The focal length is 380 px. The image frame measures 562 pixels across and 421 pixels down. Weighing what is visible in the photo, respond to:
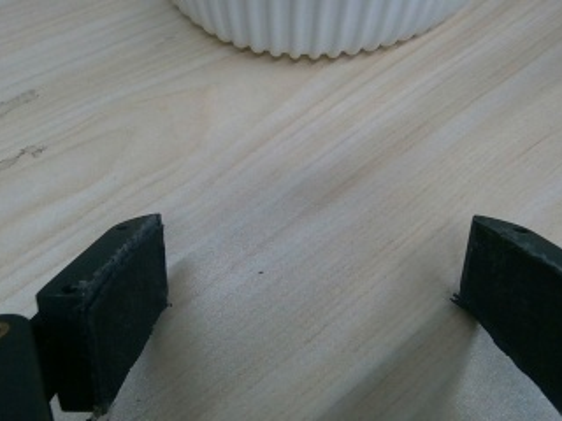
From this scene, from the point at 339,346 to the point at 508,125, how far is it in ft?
0.32

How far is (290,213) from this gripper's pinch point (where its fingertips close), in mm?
11

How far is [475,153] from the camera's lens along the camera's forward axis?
0.13 m

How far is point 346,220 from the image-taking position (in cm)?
11.7

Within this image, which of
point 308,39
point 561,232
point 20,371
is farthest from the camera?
point 308,39

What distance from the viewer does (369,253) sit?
4.40 inches

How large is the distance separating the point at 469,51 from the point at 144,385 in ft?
0.54

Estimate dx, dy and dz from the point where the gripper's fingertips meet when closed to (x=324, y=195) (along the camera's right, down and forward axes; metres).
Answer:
(0.004, -0.012, 0.007)

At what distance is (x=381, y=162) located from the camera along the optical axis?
0.13 m

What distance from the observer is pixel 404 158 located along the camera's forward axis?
0.417 ft

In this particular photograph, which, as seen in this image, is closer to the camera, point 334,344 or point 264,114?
point 334,344

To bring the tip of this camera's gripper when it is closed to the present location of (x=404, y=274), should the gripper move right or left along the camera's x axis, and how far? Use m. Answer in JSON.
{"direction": "right", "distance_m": 0.026}

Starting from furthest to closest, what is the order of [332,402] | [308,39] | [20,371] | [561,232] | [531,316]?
[308,39], [561,232], [332,402], [531,316], [20,371]

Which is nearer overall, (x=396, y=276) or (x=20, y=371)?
(x=20, y=371)

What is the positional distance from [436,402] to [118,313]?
0.08m

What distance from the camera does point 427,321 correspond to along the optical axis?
102 mm

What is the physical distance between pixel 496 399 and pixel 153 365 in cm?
8.6

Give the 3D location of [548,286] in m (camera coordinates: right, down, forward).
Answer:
(0.046, 0.013, 0.065)

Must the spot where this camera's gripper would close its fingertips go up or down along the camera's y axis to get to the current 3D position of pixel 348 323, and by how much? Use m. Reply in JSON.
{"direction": "down", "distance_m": 0.023}

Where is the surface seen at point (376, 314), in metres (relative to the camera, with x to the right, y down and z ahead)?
(0.026, 0.028, 0.103)

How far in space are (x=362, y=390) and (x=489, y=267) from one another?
43 mm

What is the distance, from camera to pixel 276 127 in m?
0.13

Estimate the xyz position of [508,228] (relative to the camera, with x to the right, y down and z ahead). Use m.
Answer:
(0.048, 0.004, 0.079)

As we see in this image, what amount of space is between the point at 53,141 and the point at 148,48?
5.3 centimetres

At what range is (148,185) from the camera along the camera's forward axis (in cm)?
12.3

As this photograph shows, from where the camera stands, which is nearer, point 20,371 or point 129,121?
point 20,371

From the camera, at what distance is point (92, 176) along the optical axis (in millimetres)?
125
